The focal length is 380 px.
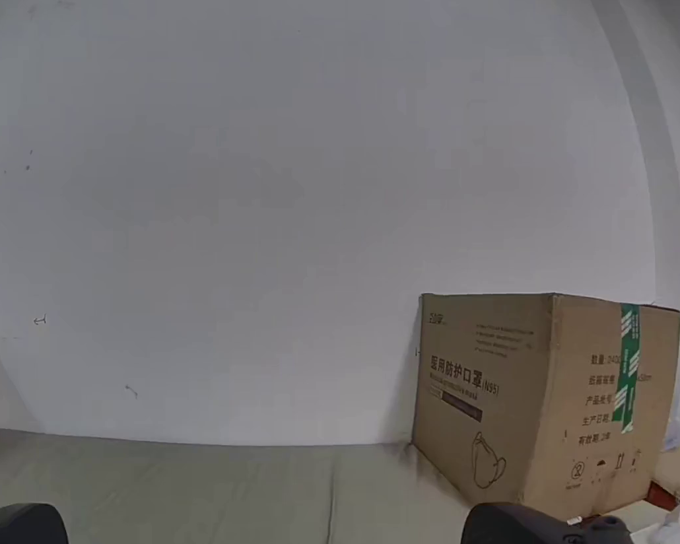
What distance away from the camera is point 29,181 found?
0.96 metres

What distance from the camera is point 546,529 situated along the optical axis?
0.06 meters

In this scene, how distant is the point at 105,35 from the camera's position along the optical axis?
105.3 centimetres

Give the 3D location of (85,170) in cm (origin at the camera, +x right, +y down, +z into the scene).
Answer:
(-79.9, -36.8, 100.9)

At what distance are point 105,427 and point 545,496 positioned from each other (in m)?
1.23

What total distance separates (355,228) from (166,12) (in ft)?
3.52

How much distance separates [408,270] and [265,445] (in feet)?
2.35

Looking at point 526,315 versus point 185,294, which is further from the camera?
point 185,294

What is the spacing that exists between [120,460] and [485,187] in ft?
4.75

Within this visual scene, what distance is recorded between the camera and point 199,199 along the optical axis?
1083mm

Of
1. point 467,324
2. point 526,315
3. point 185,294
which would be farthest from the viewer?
point 185,294

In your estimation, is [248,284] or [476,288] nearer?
[248,284]

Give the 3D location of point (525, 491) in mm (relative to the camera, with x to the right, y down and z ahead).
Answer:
(386, 399, 601)

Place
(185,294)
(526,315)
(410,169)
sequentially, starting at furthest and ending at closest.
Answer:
1. (410,169)
2. (185,294)
3. (526,315)

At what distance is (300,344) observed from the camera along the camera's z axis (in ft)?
3.66

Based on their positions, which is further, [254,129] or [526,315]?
[254,129]

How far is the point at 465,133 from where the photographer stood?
127.5cm

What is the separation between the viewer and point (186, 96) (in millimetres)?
1097

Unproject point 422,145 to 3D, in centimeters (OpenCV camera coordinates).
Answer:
(29.0, -43.1, 124.0)

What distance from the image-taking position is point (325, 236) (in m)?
1.16

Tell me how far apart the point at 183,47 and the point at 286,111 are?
449 millimetres

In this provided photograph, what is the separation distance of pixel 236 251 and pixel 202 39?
2.578ft

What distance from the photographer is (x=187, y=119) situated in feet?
3.58
